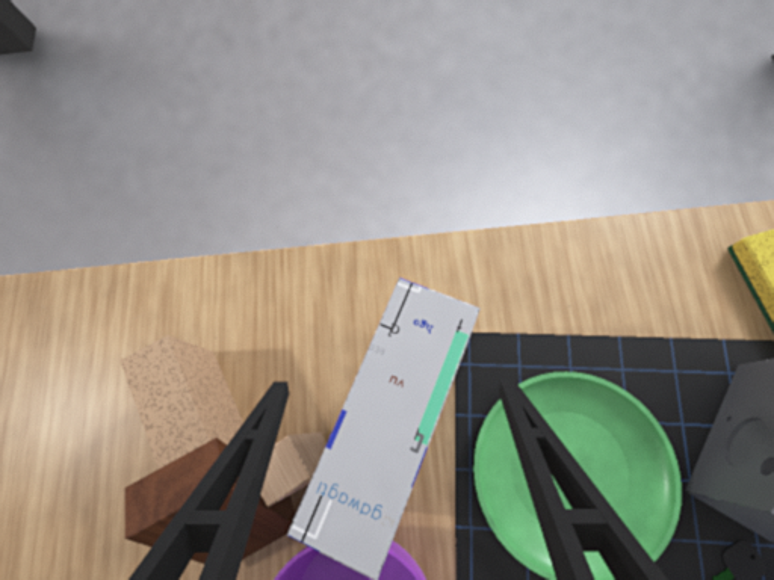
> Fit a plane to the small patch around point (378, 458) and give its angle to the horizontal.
Approximately 0 degrees.
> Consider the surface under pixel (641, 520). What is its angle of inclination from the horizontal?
Approximately 23 degrees.
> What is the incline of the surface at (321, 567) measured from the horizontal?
Approximately 1 degree.
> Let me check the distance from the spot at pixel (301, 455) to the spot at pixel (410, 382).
Approximately 4.7 inches.
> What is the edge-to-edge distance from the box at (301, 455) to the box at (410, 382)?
Approximately 0.5 inches.
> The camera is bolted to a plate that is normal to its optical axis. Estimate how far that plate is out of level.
Approximately 17 degrees.
